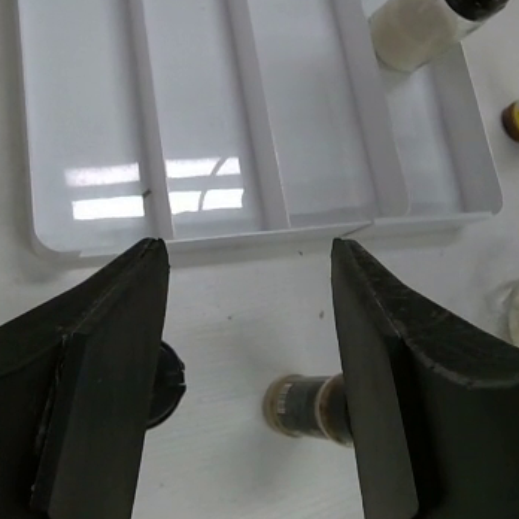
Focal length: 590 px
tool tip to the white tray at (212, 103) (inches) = 11.6
